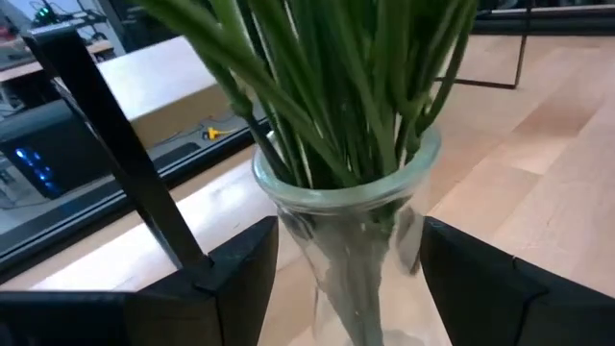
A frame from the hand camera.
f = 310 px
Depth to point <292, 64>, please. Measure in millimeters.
It's 63 mm away.
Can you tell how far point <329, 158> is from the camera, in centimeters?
It's about 7.5 cm away.
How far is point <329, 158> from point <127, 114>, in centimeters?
Close to 8.9 cm.
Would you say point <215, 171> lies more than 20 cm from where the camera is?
Yes.
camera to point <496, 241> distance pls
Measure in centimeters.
21.4 cm, roughly.
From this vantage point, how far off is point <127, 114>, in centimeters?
Roughly 11.9 cm from the viewpoint.
